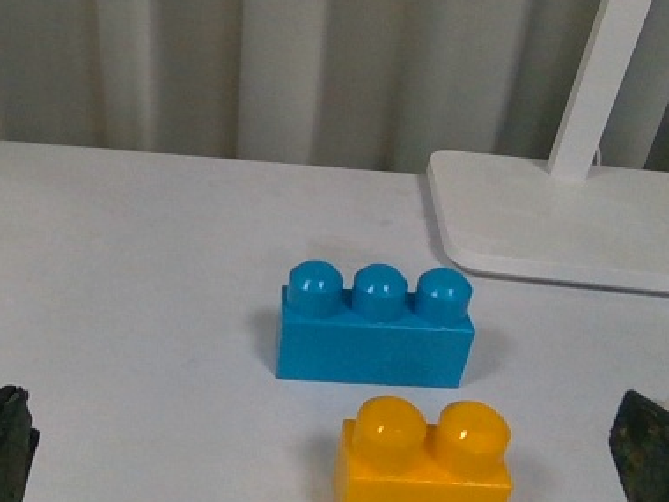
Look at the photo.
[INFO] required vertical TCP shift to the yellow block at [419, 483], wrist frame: 13.9 centimeters down.
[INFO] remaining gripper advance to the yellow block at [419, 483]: 12.0 centimeters.
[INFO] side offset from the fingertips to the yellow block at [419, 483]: 5.7 centimeters right.
